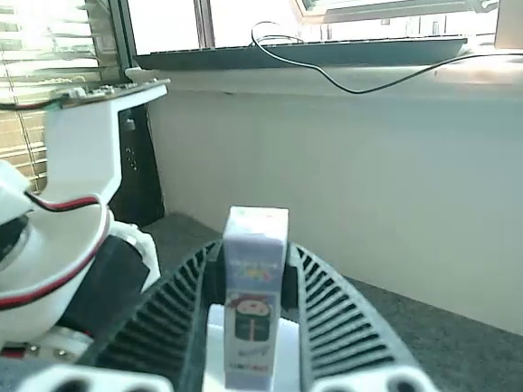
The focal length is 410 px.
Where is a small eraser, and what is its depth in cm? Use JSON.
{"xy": [249, 256], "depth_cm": 11.3}
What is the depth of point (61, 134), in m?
0.164
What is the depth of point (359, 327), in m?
0.090
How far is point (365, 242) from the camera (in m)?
0.497
